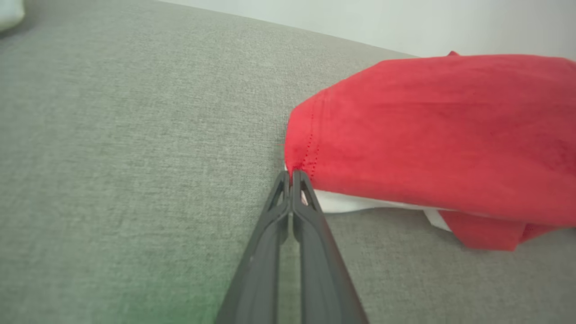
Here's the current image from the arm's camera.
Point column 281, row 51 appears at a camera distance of 227 mm.
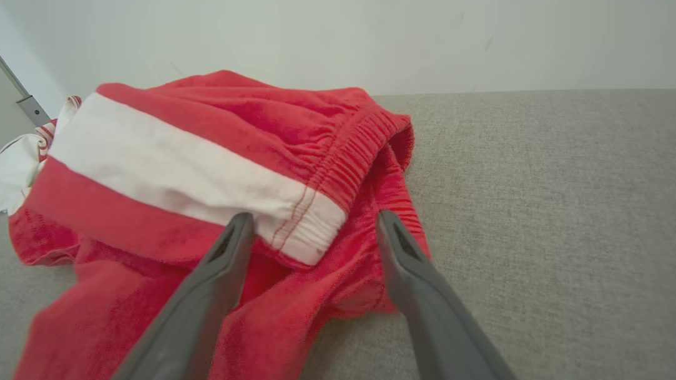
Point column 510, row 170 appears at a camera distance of 171 mm.
